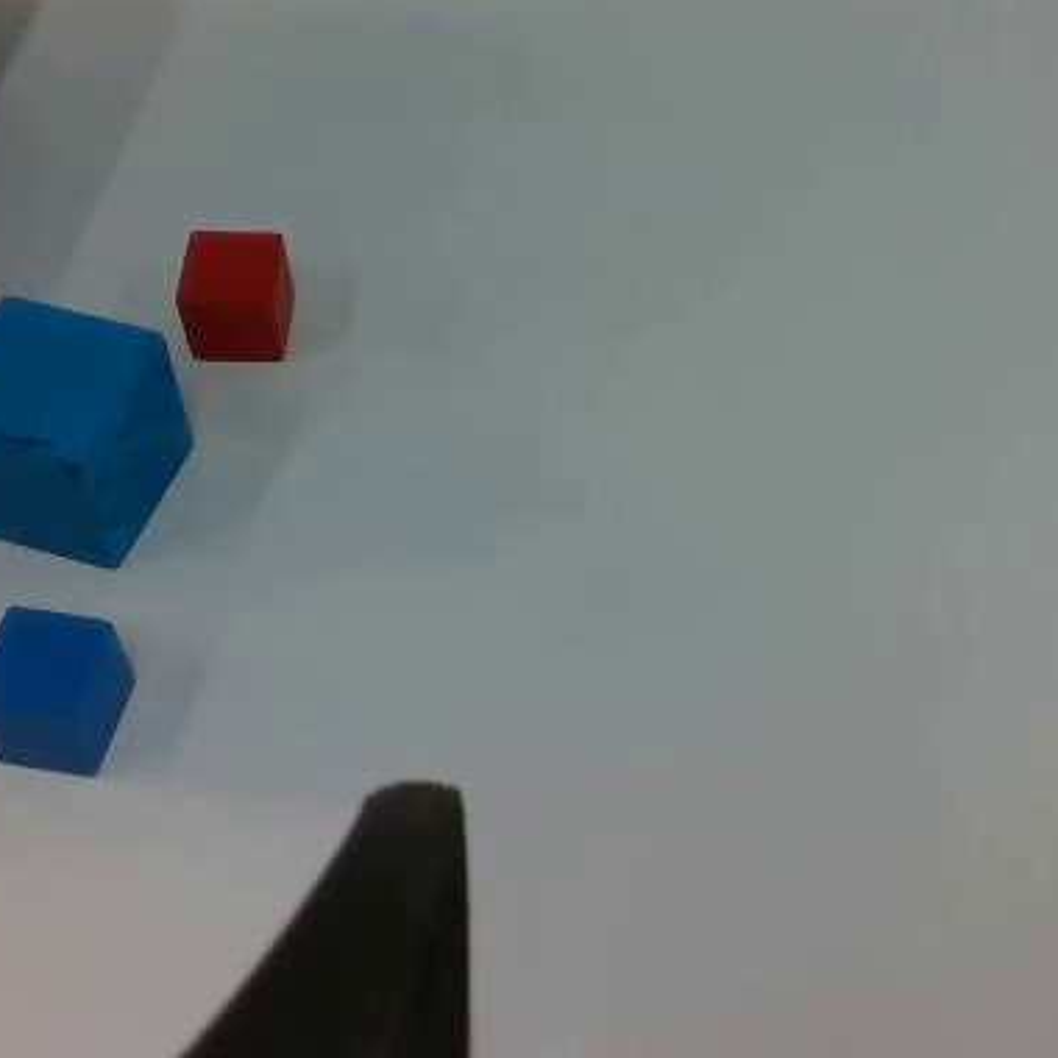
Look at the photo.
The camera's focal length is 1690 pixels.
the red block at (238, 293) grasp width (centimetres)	4
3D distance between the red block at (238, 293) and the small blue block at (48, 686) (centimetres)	14
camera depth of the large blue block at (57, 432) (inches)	18
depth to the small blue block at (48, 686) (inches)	17
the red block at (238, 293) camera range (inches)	20
